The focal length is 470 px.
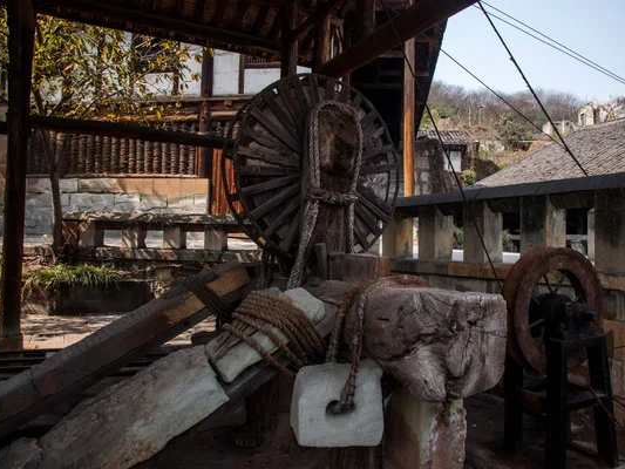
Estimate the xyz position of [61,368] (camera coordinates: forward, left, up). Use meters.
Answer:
(2.36, 1.26, -0.67)

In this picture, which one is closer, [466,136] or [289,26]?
[289,26]

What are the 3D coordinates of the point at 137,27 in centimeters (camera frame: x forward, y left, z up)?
(569, 211, 251)

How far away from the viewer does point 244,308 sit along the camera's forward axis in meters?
2.24

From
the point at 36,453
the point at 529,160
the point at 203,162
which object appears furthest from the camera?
the point at 529,160

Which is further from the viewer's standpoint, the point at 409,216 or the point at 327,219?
the point at 409,216

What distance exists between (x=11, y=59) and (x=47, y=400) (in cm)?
401

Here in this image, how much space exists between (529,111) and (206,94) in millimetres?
42960

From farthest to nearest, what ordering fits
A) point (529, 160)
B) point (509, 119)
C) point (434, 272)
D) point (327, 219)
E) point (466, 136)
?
point (509, 119), point (466, 136), point (529, 160), point (434, 272), point (327, 219)

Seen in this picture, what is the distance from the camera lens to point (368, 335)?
76.3 inches

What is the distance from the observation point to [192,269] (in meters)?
8.39

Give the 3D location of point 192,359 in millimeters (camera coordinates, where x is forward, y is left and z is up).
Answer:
(2169, 553, -578)

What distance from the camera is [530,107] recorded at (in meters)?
47.7

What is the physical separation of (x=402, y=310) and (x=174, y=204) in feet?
36.5

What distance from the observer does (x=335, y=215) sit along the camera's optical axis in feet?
9.91

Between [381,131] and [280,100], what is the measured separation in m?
0.88

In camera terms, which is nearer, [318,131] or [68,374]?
[68,374]

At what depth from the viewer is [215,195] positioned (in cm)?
1212

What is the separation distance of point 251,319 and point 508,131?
34325mm

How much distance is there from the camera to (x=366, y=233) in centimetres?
349

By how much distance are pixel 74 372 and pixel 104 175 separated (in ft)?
36.4

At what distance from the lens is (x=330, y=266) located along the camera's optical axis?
9.33 ft

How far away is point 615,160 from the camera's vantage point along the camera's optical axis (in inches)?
504
